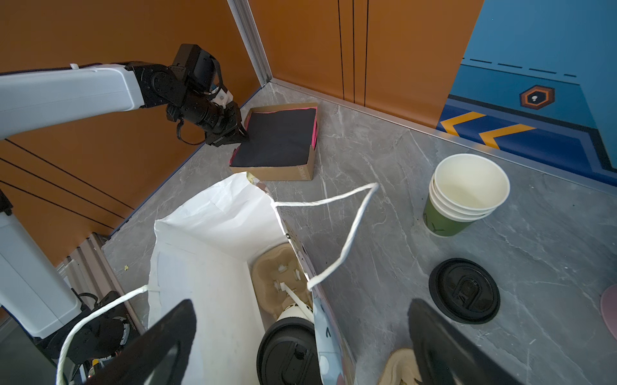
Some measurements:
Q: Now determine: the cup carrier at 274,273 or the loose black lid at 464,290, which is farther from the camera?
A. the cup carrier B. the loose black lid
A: A
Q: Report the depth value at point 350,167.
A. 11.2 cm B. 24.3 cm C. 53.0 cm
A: C
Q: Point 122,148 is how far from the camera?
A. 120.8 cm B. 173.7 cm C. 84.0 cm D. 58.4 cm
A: D
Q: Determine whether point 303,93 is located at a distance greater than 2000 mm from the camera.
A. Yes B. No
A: B
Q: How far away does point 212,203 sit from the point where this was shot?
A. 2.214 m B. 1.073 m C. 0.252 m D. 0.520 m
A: C
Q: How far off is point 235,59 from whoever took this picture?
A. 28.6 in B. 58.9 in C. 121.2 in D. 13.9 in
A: A
